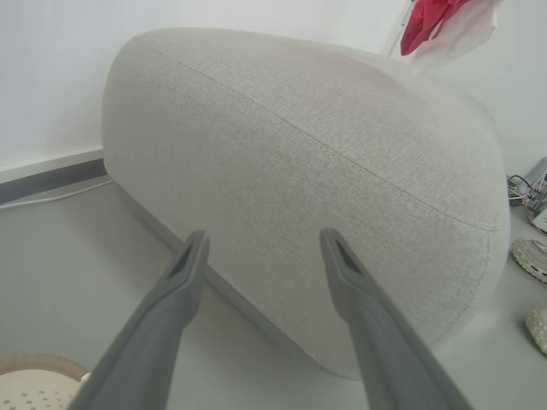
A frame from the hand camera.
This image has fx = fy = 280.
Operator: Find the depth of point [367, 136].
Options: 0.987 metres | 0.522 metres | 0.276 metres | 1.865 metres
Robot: 0.276 metres
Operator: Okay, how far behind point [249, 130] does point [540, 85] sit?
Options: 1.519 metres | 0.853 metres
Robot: 0.853 metres
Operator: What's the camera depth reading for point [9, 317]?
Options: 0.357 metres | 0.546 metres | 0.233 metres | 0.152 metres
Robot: 0.357 metres
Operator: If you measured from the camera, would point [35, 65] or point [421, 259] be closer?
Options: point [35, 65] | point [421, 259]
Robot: point [421, 259]
